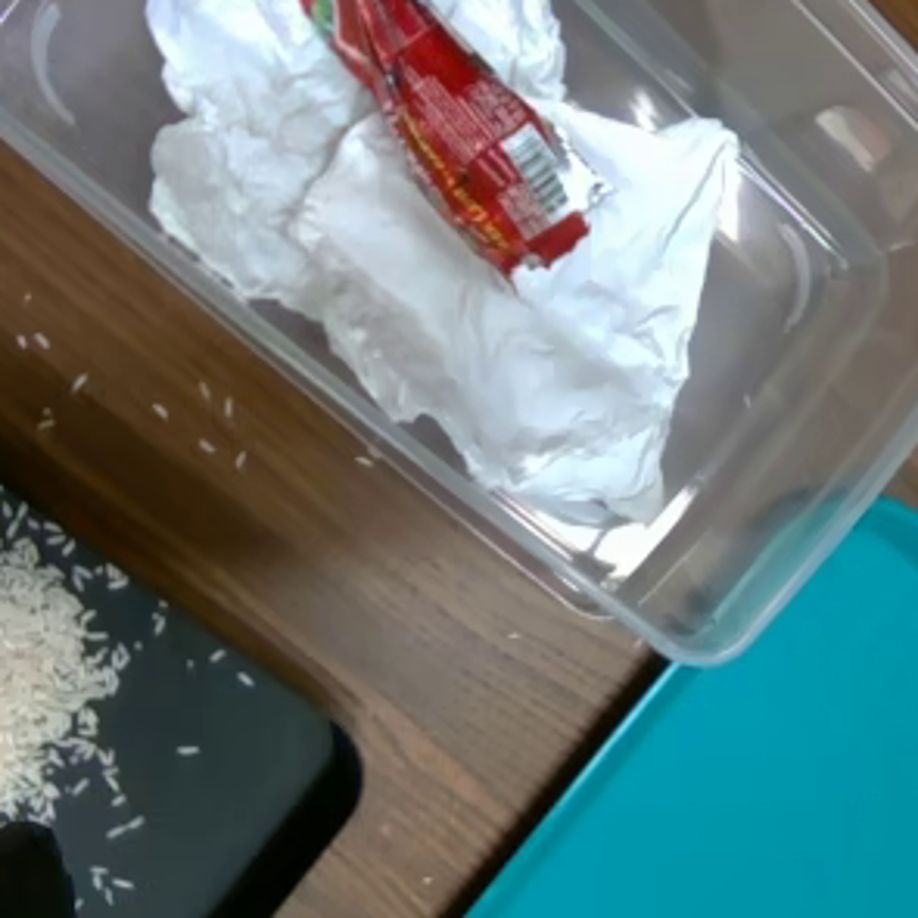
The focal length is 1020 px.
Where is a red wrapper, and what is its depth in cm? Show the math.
Location: (455, 116)
Opposite edges: (395, 131), (490, 65)
Size in the image = sqrt((490 - 395)^2 + (131 - 65)^2) = 116 px
Physical size ≈ 4.0 cm
Distance = focal length * physical size / size in the image = 1020 * 4.0 / 116 = 35.2 cm
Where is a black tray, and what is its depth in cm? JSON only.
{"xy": [228, 773], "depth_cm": 37.1}
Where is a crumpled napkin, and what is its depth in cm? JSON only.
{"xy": [465, 256], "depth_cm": 35.6}
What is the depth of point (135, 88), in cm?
34.4
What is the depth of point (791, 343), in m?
0.404
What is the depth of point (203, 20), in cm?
33.9
